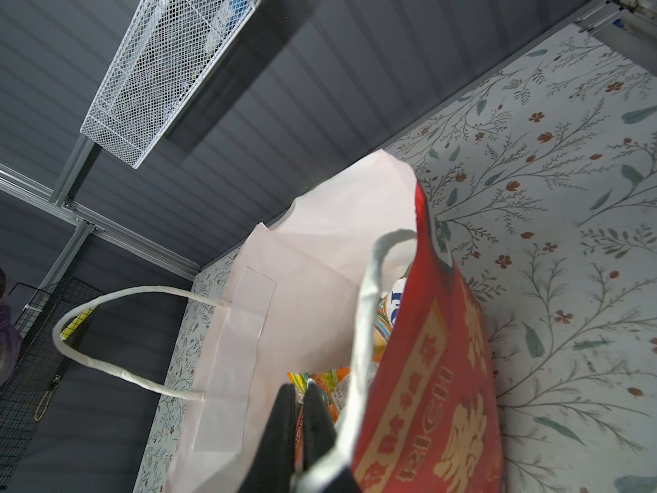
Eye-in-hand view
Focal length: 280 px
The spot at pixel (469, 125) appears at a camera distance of 19.4 inches.
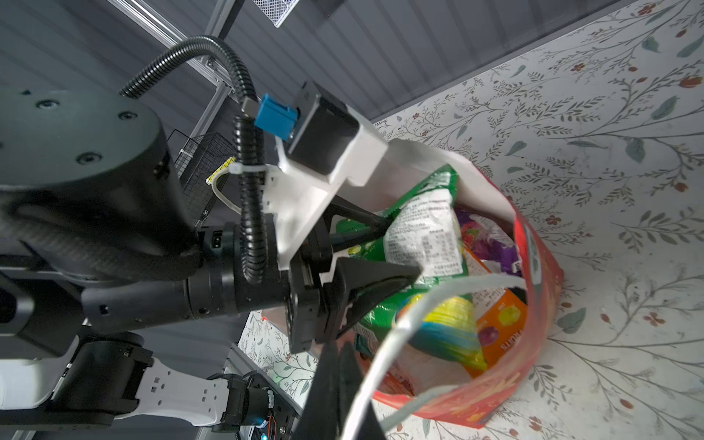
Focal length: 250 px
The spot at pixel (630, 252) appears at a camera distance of 10.6 inches.
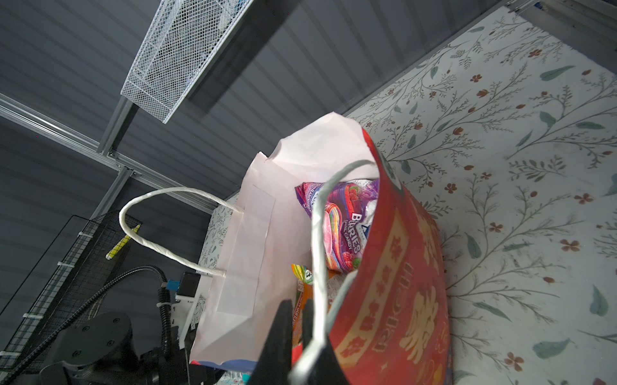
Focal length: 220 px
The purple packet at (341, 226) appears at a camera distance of 9.2 inches.
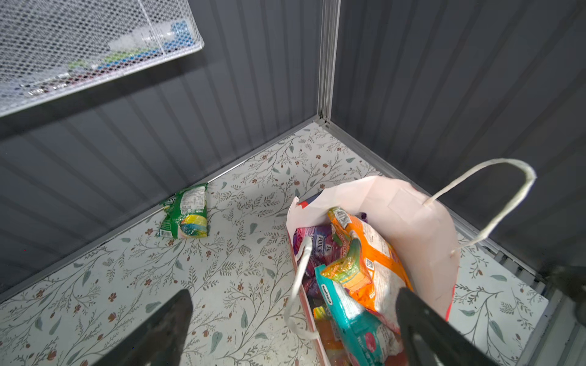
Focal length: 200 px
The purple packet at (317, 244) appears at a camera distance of 11.5 inches.
